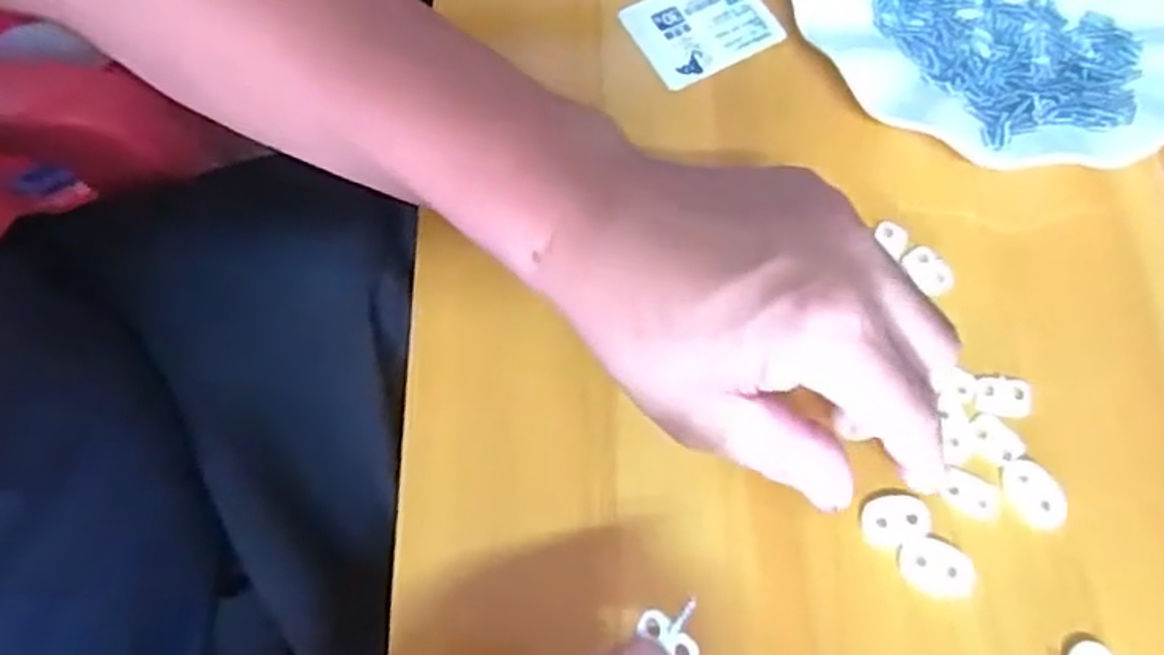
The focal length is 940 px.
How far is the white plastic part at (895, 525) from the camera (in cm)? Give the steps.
Opposite edges: (859, 521), (932, 521)
Actual size ≈ 2.4 cm
Apparent size = 932 - 859 = 73 px
Distance = focal length * actual size / apparent size = 940 * 2.4 / 73 = 30.9 cm
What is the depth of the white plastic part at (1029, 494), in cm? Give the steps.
Opposite edges: (1007, 462), (1059, 528)
Actual size ≈ 2.8 cm
Apparent size = sqrt((1059 - 1007)^2 + (528 - 462)^2) = 84 px
Distance = focal length * actual size / apparent size = 940 * 2.8 / 84 = 31.3 cm
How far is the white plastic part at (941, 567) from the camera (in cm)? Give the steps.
Opposite edges: (898, 567), (974, 567)
Actual size ≈ 2.5 cm
Apparent size = 974 - 898 = 76 px
Distance = focal length * actual size / apparent size = 940 * 2.5 / 76 = 30.9 cm
